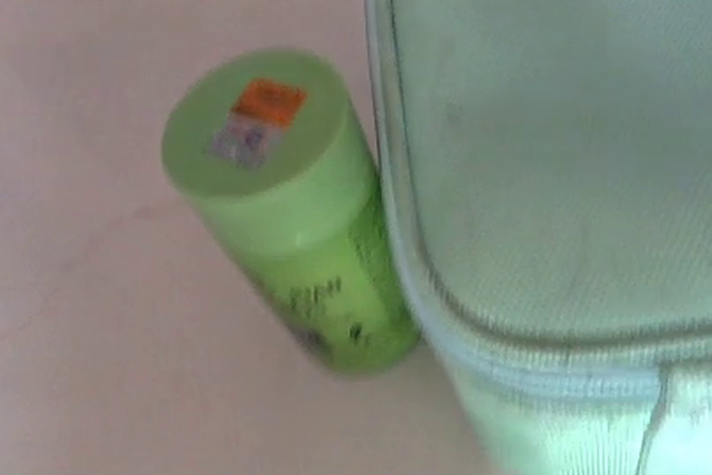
Q: Planning a pinch grasp: is the green bottle narrower than the 70 millimeters finger gap?
A: Yes.
Q: Between the mint-green case at column 665, row 156 and the green bottle at column 290, row 226, what's the distance in millimeters?
A: 88 millimeters.
